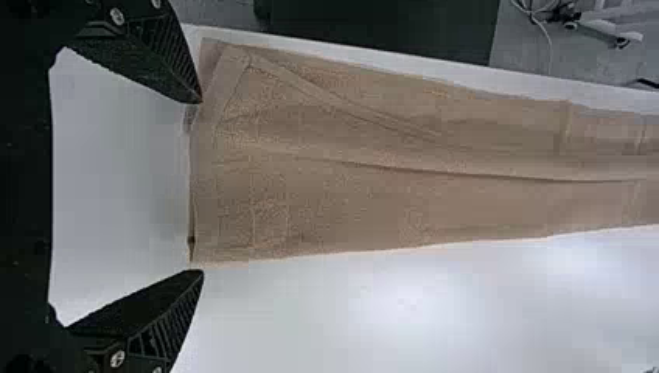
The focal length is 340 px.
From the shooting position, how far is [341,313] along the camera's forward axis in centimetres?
35.9

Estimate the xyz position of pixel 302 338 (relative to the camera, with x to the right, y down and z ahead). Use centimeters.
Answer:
(-3.3, 15.7, 34.5)

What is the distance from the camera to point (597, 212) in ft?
1.578

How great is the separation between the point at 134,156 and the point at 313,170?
135 mm

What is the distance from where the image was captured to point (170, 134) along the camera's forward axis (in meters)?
0.252

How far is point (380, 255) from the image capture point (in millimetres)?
360

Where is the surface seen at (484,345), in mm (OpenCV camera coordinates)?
(216, 232, 484)

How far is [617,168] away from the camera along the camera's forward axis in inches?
17.97

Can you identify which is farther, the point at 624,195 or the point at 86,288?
the point at 624,195

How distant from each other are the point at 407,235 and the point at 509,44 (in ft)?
4.441

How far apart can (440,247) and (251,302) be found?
221mm

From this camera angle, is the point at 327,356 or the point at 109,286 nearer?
the point at 109,286

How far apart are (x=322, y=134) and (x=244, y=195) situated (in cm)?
7.9

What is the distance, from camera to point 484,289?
17.74 inches

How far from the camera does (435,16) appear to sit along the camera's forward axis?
2.733ft

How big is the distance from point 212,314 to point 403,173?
217 millimetres

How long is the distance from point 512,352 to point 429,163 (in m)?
0.384

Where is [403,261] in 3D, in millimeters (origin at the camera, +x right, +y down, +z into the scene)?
(77, 86, 377)

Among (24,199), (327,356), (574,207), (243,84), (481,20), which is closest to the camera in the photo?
(24,199)

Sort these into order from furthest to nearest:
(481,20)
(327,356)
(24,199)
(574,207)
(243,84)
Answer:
1. (481,20)
2. (574,207)
3. (327,356)
4. (243,84)
5. (24,199)

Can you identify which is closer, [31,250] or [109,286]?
[31,250]

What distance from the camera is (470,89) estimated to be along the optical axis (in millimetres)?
334

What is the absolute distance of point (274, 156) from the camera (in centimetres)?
26.6
